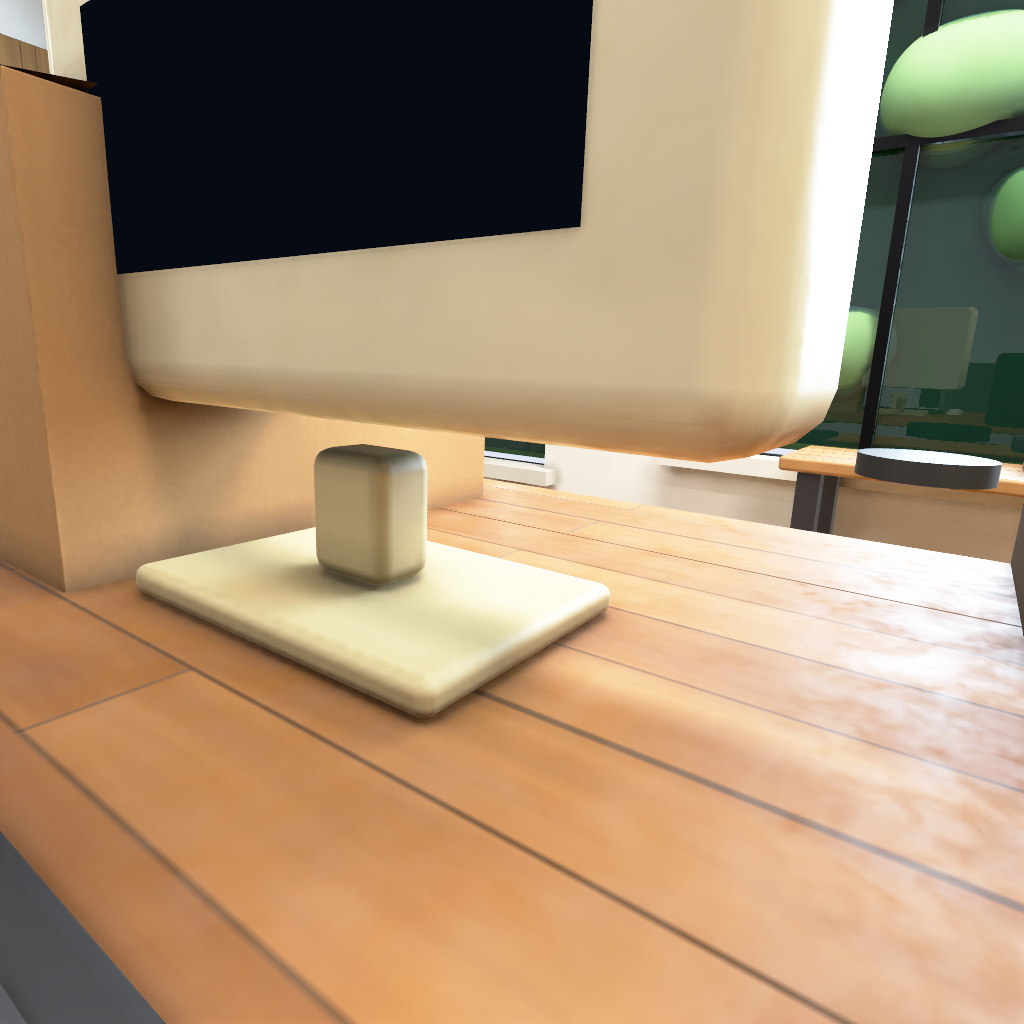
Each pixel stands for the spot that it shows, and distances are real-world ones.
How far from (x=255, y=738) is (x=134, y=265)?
0.381 m

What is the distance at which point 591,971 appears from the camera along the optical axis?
0.209 metres

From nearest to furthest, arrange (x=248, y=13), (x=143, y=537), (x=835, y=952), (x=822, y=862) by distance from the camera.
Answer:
(x=835, y=952) → (x=822, y=862) → (x=248, y=13) → (x=143, y=537)

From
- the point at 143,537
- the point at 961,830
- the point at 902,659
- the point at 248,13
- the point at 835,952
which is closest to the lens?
the point at 835,952

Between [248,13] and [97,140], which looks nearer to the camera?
[248,13]

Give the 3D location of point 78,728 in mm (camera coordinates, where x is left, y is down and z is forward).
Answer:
(223, 112, 332)

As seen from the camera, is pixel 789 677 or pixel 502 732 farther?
pixel 789 677

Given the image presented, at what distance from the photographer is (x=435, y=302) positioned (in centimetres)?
33.1

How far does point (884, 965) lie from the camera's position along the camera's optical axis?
0.215m

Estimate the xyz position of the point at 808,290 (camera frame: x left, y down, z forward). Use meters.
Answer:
(-0.119, -0.089, 0.259)

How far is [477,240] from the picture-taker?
31.0cm

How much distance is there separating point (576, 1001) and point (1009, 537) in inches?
87.28

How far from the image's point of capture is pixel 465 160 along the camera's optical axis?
30.6 centimetres

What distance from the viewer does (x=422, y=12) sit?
12.06 inches

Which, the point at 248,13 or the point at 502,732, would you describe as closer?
the point at 502,732

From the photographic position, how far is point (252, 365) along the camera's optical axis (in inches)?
16.93

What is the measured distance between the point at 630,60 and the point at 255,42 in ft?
0.821

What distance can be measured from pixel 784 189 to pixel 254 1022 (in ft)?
1.075

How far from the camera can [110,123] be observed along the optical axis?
48.2cm

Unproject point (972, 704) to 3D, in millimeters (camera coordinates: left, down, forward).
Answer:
(-280, 117, 392)

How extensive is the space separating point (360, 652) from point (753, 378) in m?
0.258

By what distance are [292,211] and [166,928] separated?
358 mm

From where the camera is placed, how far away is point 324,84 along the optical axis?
350 millimetres
